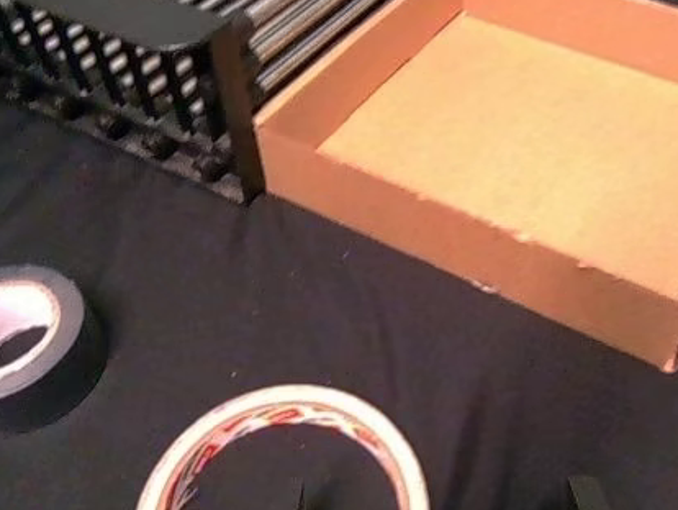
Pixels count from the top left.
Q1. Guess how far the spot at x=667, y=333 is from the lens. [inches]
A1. approximately 8.6 inches

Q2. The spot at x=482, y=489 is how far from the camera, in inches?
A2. approximately 8.2 inches

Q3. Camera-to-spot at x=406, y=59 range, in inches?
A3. approximately 14.9 inches

